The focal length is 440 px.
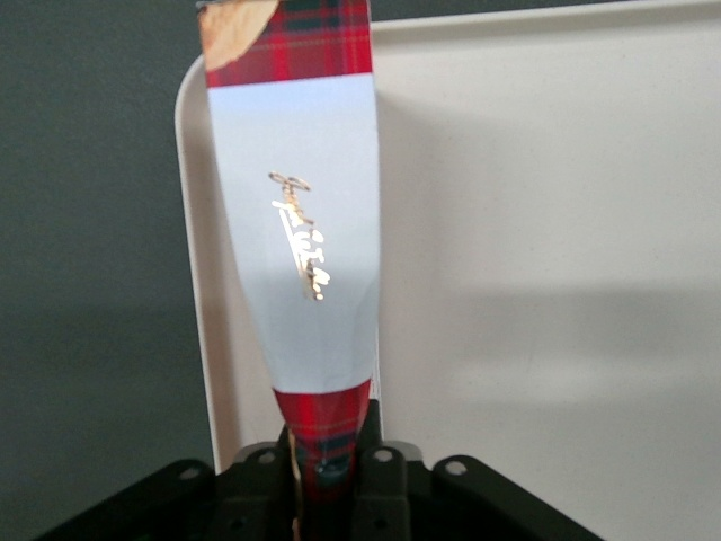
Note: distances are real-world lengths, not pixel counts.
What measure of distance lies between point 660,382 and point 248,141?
0.20 meters

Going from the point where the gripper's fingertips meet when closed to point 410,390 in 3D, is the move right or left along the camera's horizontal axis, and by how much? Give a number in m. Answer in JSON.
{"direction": "right", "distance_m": 0.034}

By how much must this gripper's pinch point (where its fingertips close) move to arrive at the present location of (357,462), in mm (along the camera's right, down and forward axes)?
(10, -3, -49)

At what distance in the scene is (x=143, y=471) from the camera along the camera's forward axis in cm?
22.6

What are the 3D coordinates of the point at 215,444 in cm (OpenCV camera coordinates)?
(-7.1, 8.0, 20.7)

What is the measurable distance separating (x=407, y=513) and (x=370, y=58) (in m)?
0.09

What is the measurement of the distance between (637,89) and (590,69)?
0.02 m

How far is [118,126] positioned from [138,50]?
0.111 feet

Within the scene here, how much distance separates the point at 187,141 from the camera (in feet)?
0.63

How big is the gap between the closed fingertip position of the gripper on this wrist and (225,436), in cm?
7.5

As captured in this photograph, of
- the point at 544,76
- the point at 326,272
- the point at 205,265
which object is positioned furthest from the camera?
the point at 205,265

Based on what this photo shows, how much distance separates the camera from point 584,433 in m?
0.20

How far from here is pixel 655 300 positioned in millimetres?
191

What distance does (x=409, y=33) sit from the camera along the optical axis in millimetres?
176

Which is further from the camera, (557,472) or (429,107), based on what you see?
(557,472)

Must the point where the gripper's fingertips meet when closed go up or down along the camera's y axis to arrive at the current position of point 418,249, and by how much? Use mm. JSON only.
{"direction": "up", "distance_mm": 64}

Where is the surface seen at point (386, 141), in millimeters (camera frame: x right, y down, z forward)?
(10, -58, 186)

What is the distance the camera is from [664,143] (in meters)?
0.18

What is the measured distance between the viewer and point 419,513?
0.347 feet

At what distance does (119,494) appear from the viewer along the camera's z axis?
0.333 ft

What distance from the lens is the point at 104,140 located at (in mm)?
197

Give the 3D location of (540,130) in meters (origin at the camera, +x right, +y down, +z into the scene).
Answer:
(0.074, -0.061, 0.181)

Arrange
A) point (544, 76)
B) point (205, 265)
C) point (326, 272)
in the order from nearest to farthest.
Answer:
point (326, 272)
point (544, 76)
point (205, 265)

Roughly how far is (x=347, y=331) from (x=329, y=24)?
0.218ft

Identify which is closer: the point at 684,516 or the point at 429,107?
the point at 429,107

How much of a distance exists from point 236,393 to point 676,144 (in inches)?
8.76
